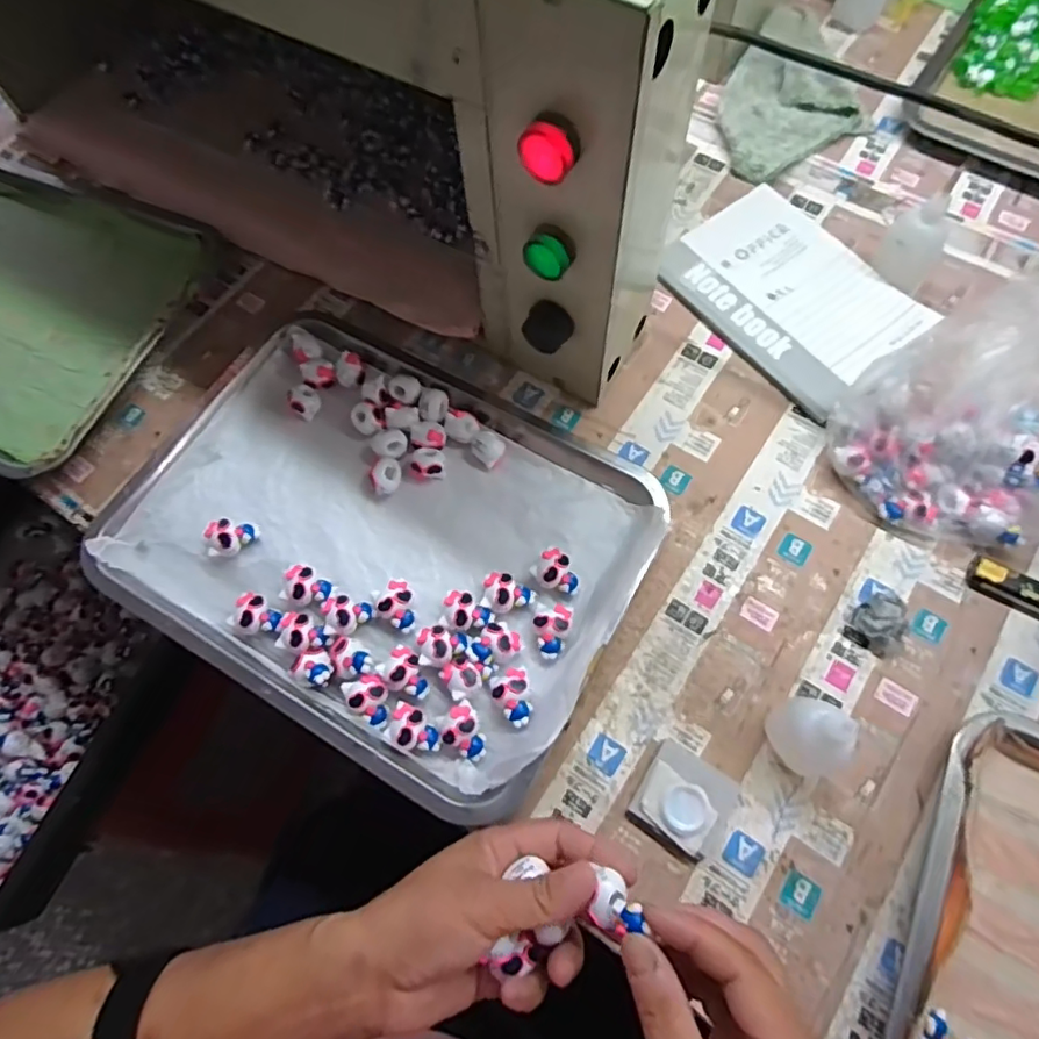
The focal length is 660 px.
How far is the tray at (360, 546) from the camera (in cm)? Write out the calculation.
Edge pixels: (139, 471), (567, 726)
Real size ≈ 35.2 cm
Size in the image = √((567 - 139)² + (726 - 471)²) = 498 px
Depth = focal length × real size / size in the image = 660 × 35.2 / 498 = 46.7 cm
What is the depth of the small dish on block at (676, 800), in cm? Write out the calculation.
Edge pixels: (640, 783), (725, 826)
Real size ≈ 5.7 cm
Size in the image = √((725 - 640)² + (826 - 783)²) = 95 px
Depth = focal length × real size / size in the image = 660 × 5.7 / 95 = 39.6 cm
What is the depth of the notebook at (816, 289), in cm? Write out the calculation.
Edge pixels: (704, 221), (870, 365)
Real size ≈ 17.9 cm
Size in the image = √((870 - 704)² + (365 - 221)²) = 220 px
Depth = focal length × real size / size in the image = 660 × 17.9 / 220 = 53.7 cm
